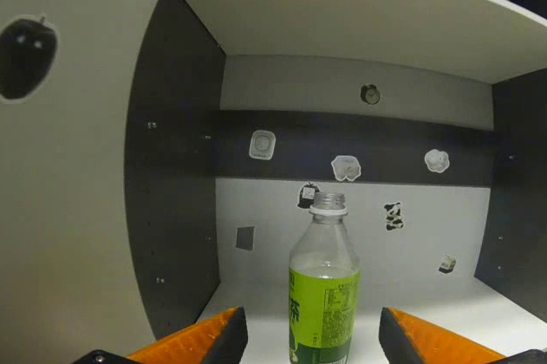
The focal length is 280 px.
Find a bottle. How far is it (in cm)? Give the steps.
Location: (322, 255)
Edges: (289, 285), (358, 285)
Size in the image = 358 - 289 = 69 px
True size ≈ 5.6 cm
Distance from the camera = focal length * true size / size in the image = 280 * 5.6 / 69 = 22.7 cm
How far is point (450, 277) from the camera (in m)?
0.465
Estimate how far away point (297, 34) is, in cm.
31.9
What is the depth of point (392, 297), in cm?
41.4
